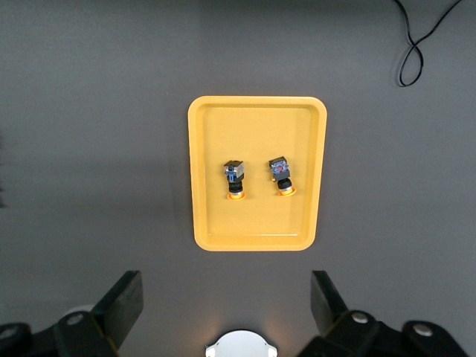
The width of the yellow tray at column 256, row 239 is 27 cm.
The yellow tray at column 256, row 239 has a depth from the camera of 65 cm.
